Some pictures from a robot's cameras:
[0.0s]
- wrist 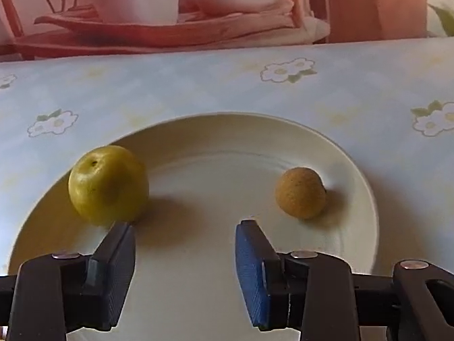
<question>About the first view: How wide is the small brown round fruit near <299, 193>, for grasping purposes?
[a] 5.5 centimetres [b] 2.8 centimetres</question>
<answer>[b] 2.8 centimetres</answer>
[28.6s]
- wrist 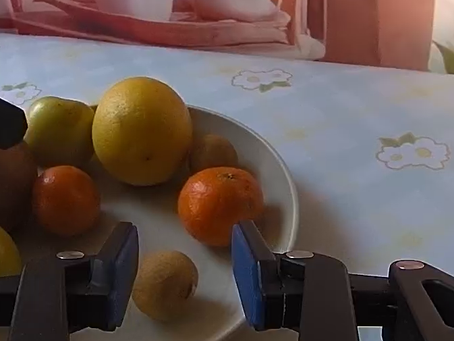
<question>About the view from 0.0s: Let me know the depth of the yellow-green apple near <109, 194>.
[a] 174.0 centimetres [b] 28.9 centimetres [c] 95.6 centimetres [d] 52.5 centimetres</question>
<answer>[b] 28.9 centimetres</answer>
